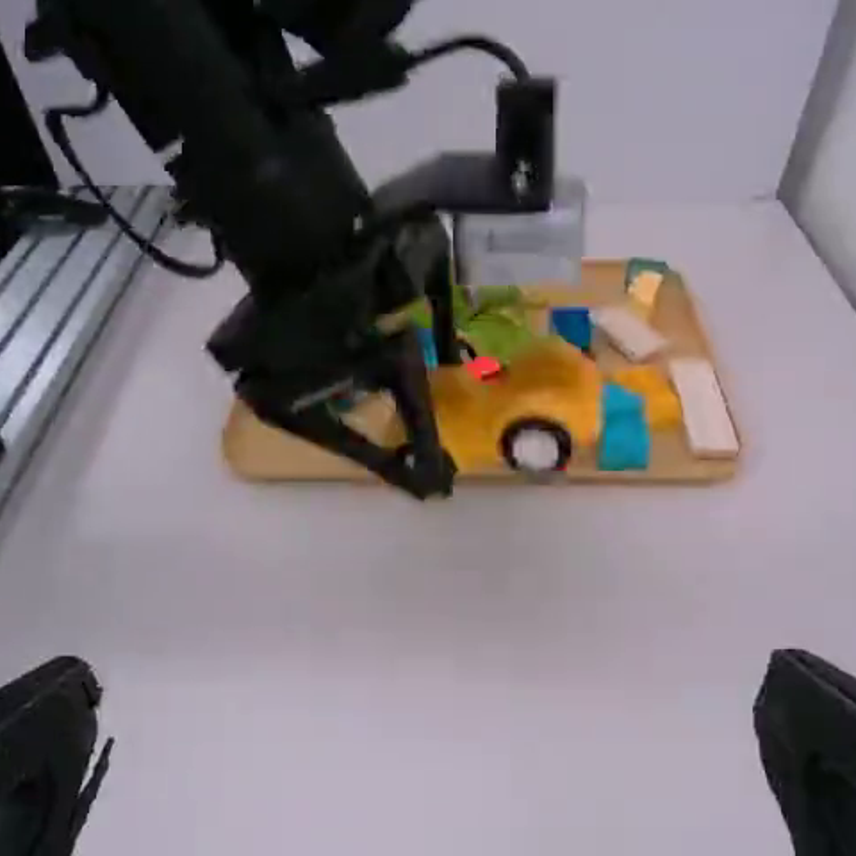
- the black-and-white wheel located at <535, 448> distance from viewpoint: 19.2 inches.
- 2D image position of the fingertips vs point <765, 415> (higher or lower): Lower.
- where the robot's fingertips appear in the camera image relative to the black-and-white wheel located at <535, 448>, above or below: Below.
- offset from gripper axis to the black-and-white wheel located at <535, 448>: 2.9 inches to the right and 5.8 inches down.
